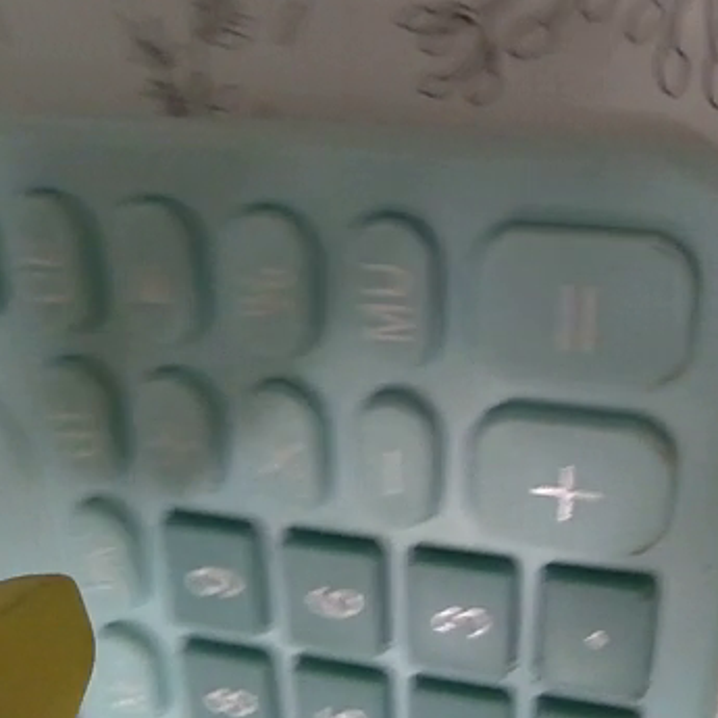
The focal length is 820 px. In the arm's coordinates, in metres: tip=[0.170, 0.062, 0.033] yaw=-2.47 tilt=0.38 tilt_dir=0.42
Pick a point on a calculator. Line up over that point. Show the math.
Calculator: pixel (371, 417)
Where the gripper would land: (510, 569)
Gap right in the image ≈ -0.016 m
Gap up in the image ≈ 0.019 m
Image right, in the arm's axes = (cos(yaw), sin(yaw)) = (cos(-2.47), sin(-2.47)) = (-0.783, -0.622)
Image up, in the arm's axes = (-sin(yaw), cos(yaw)) = (0.622, -0.783)
Move = gap right · image right + gap up · image up = -0.016 · (-0.783, -0.622) + 0.019 · (0.622, -0.783) = (0.024, -0.005) m
New position = tip + move = (0.170, 0.062) + (0.024, -0.005) = (0.194, 0.057) m
Length of the move = √(0.024² + (-0.005)²) = 0.025 m
Lined up to begin with (within 0.02 m)? 0.025 ≥ 0.02, so no
